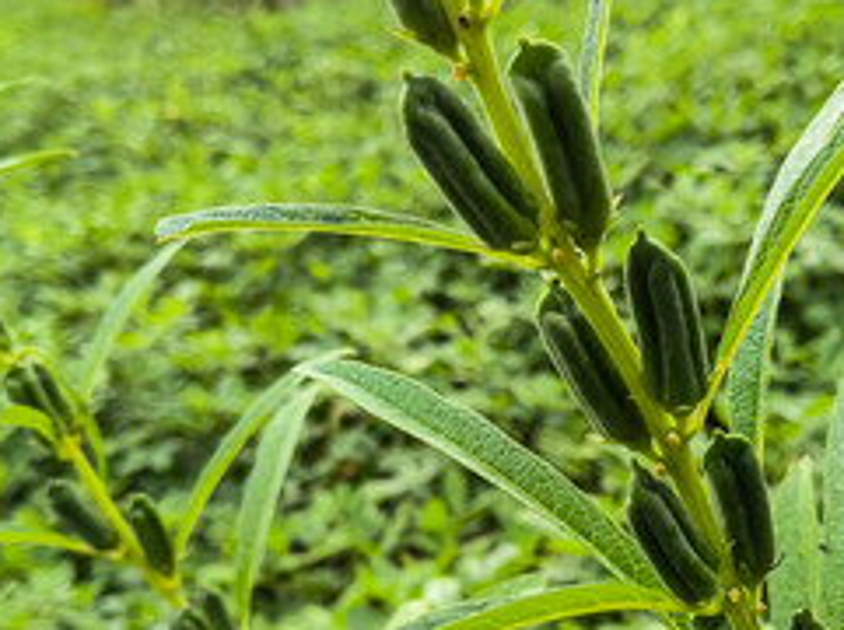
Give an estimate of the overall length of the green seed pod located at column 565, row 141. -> 0.028 meters
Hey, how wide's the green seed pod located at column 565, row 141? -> 0.008 meters
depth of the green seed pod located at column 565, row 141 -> 0.192 meters
